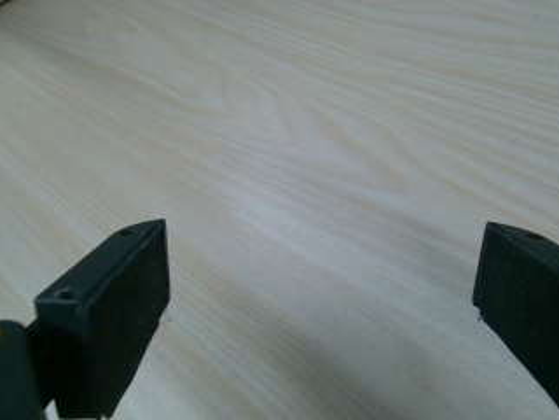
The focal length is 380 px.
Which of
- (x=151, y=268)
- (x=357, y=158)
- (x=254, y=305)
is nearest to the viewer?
(x=151, y=268)

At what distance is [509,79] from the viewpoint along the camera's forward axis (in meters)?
0.190

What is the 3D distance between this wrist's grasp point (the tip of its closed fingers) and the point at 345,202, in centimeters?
5.4

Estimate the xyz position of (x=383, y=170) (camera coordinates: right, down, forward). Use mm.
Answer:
(47, -18, 169)

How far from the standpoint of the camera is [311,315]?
0.454ft

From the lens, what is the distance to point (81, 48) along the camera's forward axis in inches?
9.86

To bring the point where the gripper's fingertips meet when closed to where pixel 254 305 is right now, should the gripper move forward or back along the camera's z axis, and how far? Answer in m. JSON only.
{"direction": "forward", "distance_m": 0.031}

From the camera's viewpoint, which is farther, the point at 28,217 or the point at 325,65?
the point at 325,65

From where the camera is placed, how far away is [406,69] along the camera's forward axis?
0.666 ft

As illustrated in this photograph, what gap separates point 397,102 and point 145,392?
0.554ft

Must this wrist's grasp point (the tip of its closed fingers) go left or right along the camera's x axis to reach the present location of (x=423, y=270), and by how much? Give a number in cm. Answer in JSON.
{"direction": "right", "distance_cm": 4.4}

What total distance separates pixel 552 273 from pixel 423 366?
6.7 cm

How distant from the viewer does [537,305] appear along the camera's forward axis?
0.245ft

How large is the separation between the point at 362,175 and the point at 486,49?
0.110m

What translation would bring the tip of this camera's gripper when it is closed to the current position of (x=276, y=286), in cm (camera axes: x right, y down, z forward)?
(-1.1, 2.3, 3.4)

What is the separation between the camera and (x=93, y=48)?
0.816ft

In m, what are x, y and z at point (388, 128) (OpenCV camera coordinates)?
(0.053, -0.039, 0.182)

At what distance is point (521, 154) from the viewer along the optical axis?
16.5 cm

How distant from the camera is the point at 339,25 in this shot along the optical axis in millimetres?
231

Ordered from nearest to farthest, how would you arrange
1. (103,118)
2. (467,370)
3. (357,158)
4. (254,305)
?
(467,370), (254,305), (357,158), (103,118)

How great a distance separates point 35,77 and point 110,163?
0.102 meters

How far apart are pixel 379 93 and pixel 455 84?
0.038m

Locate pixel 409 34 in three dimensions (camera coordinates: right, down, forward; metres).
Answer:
(0.076, -0.102, 0.219)

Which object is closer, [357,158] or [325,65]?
[357,158]

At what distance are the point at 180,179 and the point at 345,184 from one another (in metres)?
0.077

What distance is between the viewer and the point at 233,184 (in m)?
0.175

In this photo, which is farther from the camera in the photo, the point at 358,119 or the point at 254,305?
the point at 358,119
